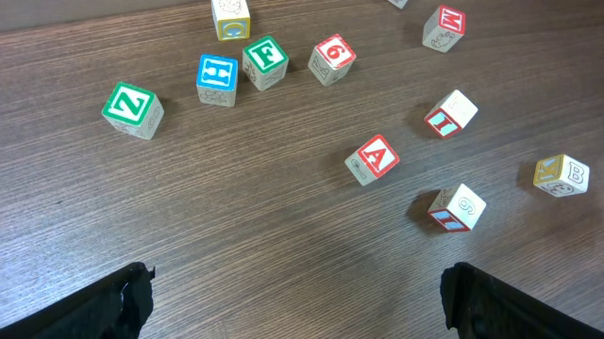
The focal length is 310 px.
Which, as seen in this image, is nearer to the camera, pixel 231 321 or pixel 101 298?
pixel 101 298

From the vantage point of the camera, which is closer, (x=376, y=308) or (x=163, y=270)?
(x=163, y=270)

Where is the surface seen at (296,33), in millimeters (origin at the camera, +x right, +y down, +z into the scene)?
(-6, -138, 307)

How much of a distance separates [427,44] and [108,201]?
1.131ft

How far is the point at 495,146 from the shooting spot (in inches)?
12.60

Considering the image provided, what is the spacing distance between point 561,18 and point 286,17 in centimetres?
36.8

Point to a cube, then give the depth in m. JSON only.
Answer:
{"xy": [372, 157], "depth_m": 0.255}

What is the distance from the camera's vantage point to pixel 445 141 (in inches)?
12.17

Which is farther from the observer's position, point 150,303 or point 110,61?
point 110,61

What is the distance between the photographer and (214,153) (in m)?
0.259

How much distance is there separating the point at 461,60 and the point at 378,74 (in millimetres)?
108

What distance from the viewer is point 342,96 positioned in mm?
299

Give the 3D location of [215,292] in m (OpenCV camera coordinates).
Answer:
(-0.067, 0.093, 0.232)

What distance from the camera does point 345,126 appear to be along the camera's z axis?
291mm

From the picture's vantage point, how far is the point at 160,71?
0.269 m

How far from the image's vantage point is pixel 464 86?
0.333 meters

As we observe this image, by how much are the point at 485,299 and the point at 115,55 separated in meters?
0.311

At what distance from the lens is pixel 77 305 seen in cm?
6.7
